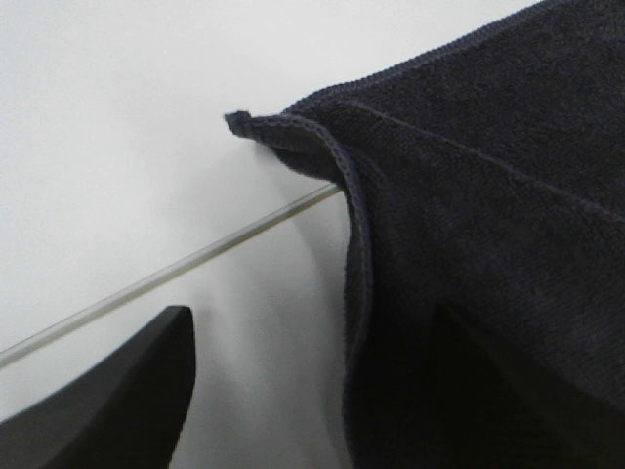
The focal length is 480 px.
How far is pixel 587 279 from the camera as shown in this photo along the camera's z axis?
136mm

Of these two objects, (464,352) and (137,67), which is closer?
(464,352)

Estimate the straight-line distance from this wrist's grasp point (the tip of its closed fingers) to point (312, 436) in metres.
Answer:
0.027

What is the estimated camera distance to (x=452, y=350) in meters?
0.104

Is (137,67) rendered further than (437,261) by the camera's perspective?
Yes

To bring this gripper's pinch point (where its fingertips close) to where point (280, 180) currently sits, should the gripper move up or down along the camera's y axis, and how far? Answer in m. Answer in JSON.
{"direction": "up", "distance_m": 0.043}

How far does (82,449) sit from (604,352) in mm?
123

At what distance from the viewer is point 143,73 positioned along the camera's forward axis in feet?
0.614

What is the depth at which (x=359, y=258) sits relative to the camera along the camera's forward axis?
0.141m

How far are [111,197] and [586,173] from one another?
0.508ft

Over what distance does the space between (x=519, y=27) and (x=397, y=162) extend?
76 millimetres

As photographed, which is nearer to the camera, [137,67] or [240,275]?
[240,275]

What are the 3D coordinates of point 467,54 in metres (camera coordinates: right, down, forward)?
(0.058, -0.058, 0.178)

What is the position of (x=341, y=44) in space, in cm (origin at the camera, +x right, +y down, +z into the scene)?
(1.2, -6.4, 18.5)

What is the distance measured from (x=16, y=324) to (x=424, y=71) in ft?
0.519

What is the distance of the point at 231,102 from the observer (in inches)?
6.99

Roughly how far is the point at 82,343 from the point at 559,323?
0.441 feet

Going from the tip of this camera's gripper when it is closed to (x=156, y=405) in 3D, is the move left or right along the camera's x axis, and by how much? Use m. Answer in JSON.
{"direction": "left", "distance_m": 0.030}

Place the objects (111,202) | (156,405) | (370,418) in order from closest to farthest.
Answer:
(156,405) → (370,418) → (111,202)

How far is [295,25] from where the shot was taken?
0.628ft

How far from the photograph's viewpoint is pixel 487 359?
9.0 centimetres

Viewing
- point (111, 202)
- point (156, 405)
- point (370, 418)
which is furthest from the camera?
point (111, 202)

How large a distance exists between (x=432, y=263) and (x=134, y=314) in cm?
9.0

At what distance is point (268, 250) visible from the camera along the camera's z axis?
0.494 ft

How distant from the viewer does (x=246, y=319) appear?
0.141 meters

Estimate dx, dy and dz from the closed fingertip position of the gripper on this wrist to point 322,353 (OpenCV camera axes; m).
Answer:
(0.003, 0.007, 0.014)

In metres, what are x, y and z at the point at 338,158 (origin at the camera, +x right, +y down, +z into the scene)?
(0.009, -0.017, 0.149)
